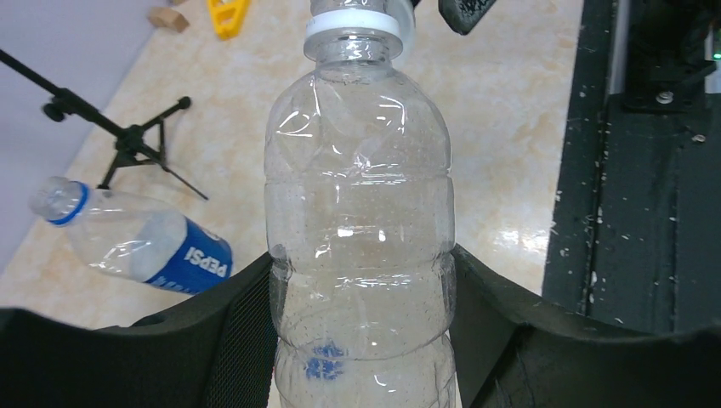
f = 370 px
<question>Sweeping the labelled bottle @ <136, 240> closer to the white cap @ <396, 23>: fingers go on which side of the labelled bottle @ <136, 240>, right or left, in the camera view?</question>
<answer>Left.</answer>
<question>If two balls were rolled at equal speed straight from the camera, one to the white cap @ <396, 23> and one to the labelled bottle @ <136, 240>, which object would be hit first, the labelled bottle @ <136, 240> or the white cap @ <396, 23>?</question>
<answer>The white cap.</answer>
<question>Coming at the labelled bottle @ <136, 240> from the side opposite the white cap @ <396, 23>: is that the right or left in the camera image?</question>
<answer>Left.</answer>
